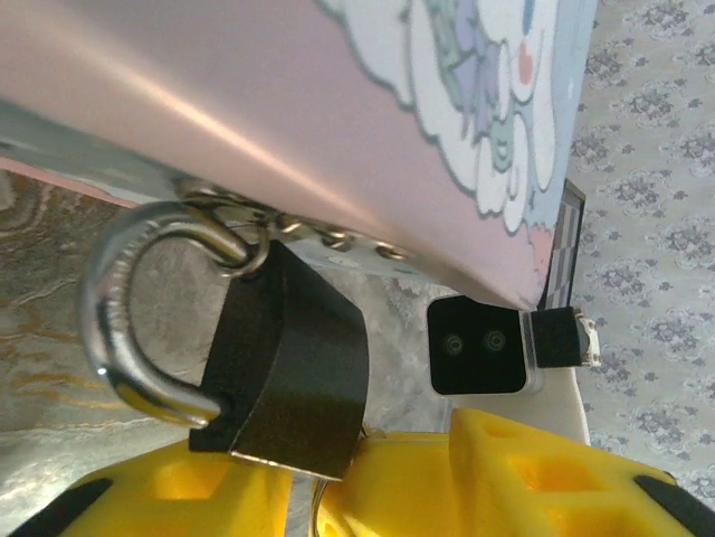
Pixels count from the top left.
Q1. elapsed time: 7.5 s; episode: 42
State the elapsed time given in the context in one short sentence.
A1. The elapsed time is 7.5 s.

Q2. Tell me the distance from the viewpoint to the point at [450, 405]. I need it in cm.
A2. 31.6

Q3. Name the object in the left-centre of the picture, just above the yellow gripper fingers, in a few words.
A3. A black padlock

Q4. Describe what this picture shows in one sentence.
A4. A black padlock with a silver shackle hangs from a small metal ring on a pastel box with a cartoon design, with yellow gripper fingers below it and floral wallpaper on the right.

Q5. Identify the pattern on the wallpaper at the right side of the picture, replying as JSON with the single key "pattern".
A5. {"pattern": "floral"}

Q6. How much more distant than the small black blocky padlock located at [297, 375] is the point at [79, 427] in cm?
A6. 2.3

